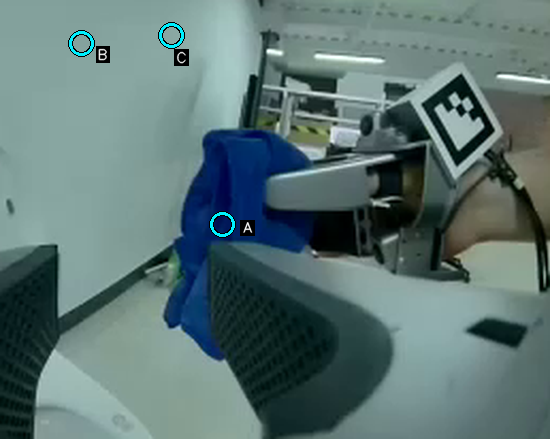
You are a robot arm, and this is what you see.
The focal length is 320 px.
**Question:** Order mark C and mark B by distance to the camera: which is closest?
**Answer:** mark B

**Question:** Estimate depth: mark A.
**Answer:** 0.8 feet

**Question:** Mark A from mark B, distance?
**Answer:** 3.5 feet

